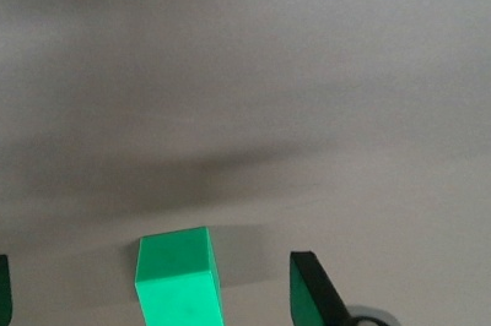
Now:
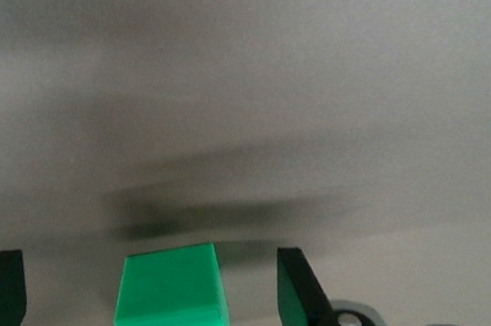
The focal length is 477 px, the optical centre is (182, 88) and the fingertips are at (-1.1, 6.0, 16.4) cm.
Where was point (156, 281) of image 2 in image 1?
[166, 252]
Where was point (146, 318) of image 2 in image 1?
[158, 280]
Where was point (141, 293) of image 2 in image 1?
[154, 263]
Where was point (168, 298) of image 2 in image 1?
[176, 264]
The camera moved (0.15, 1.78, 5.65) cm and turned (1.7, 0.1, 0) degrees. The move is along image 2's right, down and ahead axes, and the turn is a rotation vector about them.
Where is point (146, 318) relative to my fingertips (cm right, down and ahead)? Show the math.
Match in image 1: (158, 280)
Lens distortion: small
Corrected for the turn = (158, 280) rotated by (-1.7, -0.1, 0) degrees = (157, 297)
Disparity in y = 297 − 318 = -21 px
Pixels from centre = 297 − 88 = 209 px
Depth = (focal length × move down − pixels from centre × move ahead) / disparity = (477 × 1.78 − 209 × 5.65) / (-21) = (849.06 − 1180.85) / (-21) = -331.79 / (-21) = 15.8 cm
Right of the camera = (x − centre x) × depth / focal length = (146 − 182) × 15.8 / 477 = -1.2 cm
Down from the camera = (y − centre y) × depth / focal length = (318 − 88) × 15.8 / 477 = 7.6 cm
Offset = (right, down, depth) − fingertips = (-1.2, 7.6, 15.8) − (-1.1, 6.0, 16.4) = (-0.1, 1.6, -0.6) cm
Would closing now pinch that exact spot? maybe
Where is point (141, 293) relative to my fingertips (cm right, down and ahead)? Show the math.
Match in image 1: (154, 263)
Lens distortion: small
Corrected for the turn = (154, 263) rotated by (-1.7, -0.1, 0) degrees = (153, 279)
Disparity in y = 279 − 293 = -14 px
Pixels from centre = 279 − 88 = 191 px
Depth = (focal length × move down − pixels from centre × move ahead) / disparity = (477 × 1.78 − 191 × 5.65) / (-14) = (849.06 − 1079.15) / (-14) = -230.09 / (-14) = 16.4 cm
Right of the camera = (x − centre x) × depth / focal length = (141 − 182) × 16.4 / 477 = -1.4 cm
Down from the camera = (y − centre y) × depth / focal length = (293 − 88) × 16.4 / 477 = 7.0 cm
Offset = (right, down, depth) − fingertips = (-1.4, 7.0, 16.4) − (-1.1, 6.0, 16.4) = (-0.3, 1.0, 0.0) cm
Would closing now pinch that exact spot? maybe
